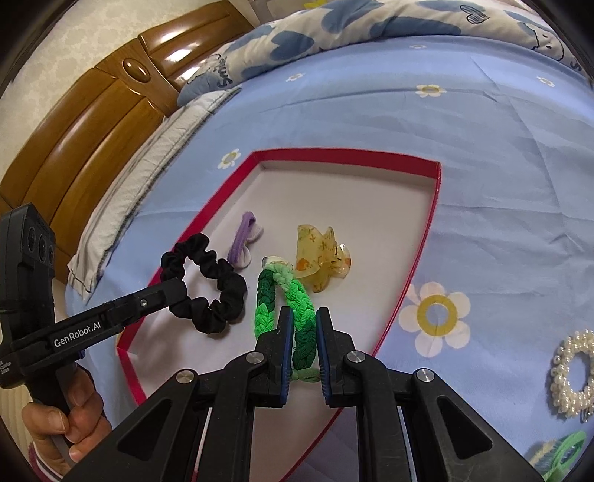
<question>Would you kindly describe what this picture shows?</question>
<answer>A hand-held gripper is over a bed, where a red-rimmed white tray holds hair accessories, including a black scrunchie, a purple hair tie, a yellowish clip and a green braided item between the gripper's jaws.</answer>
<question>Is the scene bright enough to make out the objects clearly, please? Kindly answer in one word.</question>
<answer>Yes</answer>
<question>What's the as-the-crow-flies distance from the black scrunchie at (219,285) to the red-rimmed white tray at (377,247) (m)? Just the number.</question>
<answer>0.126</answer>
<question>camera distance: the red-rimmed white tray at (377,247) less than the surface at (211,69)? True or false?</question>
<answer>True.</answer>
<question>how far away is the surface at (281,233) from the camera in this shot
(in m) Just the number.</question>
<answer>0.198</answer>
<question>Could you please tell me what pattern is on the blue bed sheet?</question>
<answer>The blue sheet has a pattern of white flowers with yellow centres.</answer>
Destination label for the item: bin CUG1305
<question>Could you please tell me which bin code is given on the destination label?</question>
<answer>CUG1305</answer>
<question>What's the distance from my viewpoint to the black scrunchie at (219,285) (m)? Just the number.</question>
<answer>0.176</answer>
